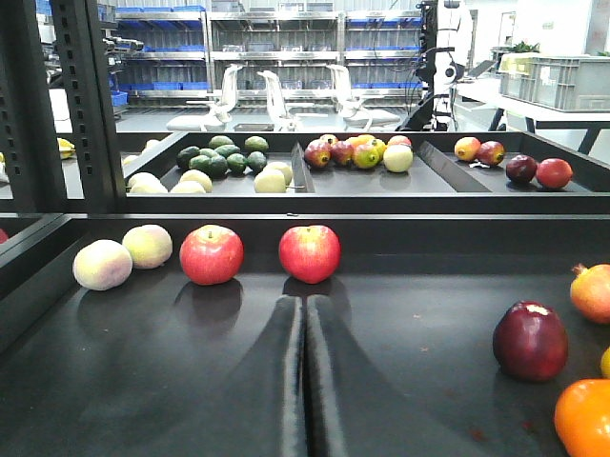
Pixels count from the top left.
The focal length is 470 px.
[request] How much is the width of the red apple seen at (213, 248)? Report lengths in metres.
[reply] 0.097 metres.
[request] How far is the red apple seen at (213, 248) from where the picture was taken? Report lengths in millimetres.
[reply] 714 millimetres.
